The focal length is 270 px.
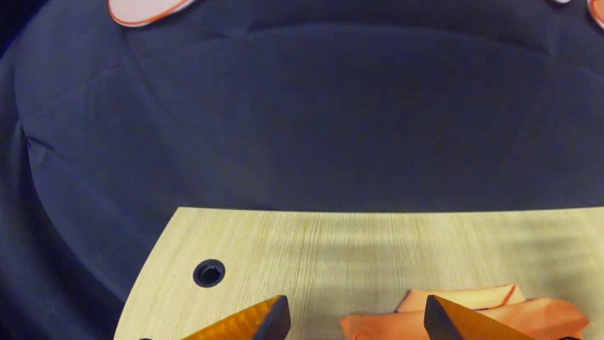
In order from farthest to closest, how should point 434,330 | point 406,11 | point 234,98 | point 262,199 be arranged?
point 262,199, point 234,98, point 406,11, point 434,330

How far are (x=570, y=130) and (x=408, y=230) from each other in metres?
0.320

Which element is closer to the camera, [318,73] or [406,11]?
[406,11]

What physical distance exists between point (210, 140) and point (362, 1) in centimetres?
26.5

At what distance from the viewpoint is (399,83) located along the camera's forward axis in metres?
0.248

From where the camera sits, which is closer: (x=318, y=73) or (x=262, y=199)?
(x=318, y=73)

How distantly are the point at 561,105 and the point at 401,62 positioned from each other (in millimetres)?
229

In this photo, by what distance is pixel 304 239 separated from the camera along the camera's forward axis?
1.318 ft

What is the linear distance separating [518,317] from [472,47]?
0.379m

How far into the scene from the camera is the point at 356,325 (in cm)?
26.0

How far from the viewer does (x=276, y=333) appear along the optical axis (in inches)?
4.20

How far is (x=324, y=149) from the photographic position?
319 mm

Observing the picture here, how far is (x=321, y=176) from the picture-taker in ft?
1.159

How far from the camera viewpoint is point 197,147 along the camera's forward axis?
0.357m

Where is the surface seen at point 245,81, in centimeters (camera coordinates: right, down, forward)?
(-6.6, -11.1, 27.2)

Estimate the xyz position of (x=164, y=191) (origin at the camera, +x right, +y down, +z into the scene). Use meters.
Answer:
(-0.264, 0.038, 0.447)

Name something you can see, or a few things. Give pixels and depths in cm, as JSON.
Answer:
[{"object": "light wooden table", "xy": [322, 255], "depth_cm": 36.7}]

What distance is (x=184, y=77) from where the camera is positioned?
28.2 centimetres
